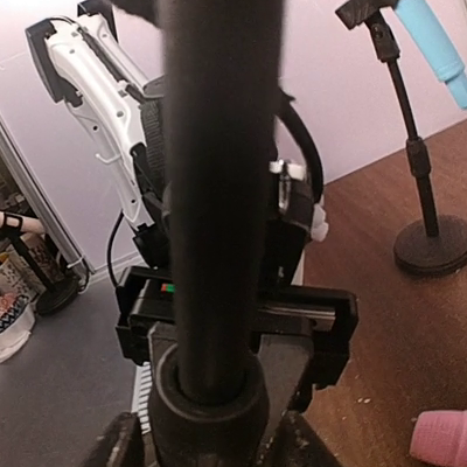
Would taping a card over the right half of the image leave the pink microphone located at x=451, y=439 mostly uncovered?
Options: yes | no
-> no
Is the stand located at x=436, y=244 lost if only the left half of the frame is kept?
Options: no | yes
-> yes
